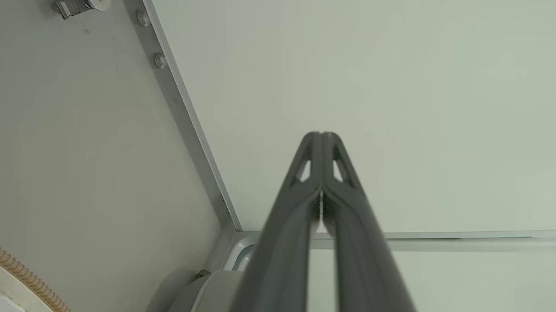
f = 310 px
Is it the point at (x=261, y=209) or the point at (x=501, y=29) that's closer to the camera?
1: the point at (x=261, y=209)
2: the point at (x=501, y=29)
2
Looking at this photo, what's the depth of the point at (x=67, y=44)?
1: 2.049 meters
2: 1.059 meters
3: 0.547 meters
4: 3.963 meters
3
depth of the point at (x=494, y=112)
1: 1.417 meters
2: 0.908 meters
3: 0.373 meters
4: 0.582 meters
4
is the point at (x=255, y=13) more distant from the lens than the point at (x=293, y=130)
1: Yes
2: No
2
